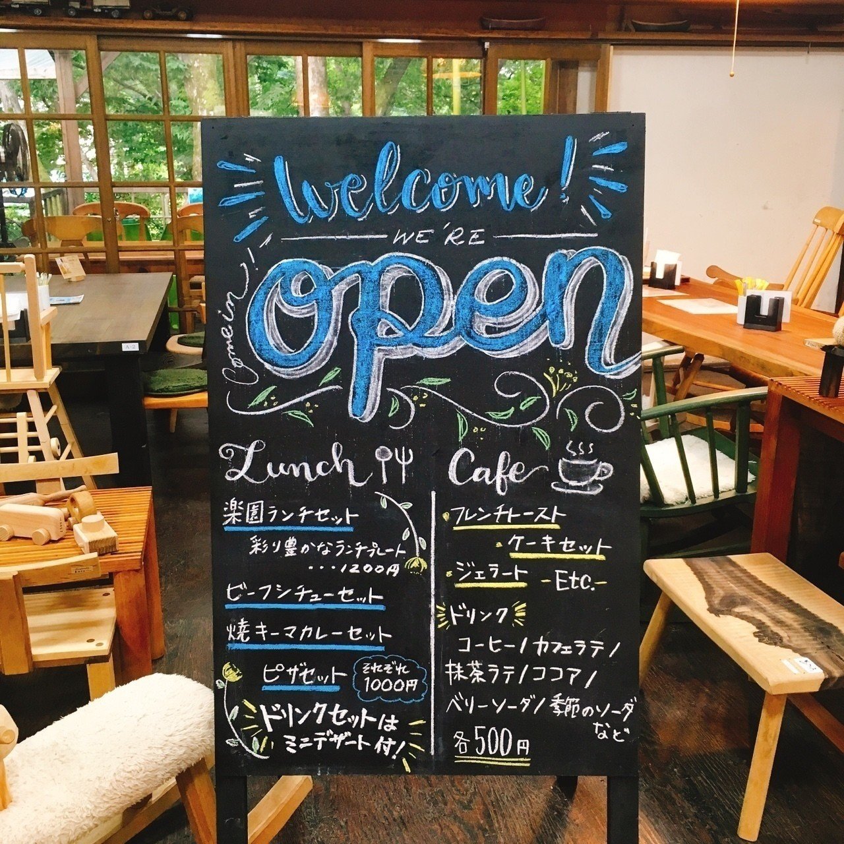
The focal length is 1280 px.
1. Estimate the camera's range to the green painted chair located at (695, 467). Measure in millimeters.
The camera is 4402 mm from the green painted chair located at (695, 467).
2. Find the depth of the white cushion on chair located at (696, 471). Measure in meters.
The depth is 4.370 m.
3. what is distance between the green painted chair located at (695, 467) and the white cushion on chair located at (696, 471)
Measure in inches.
Approximately 1.4 in.
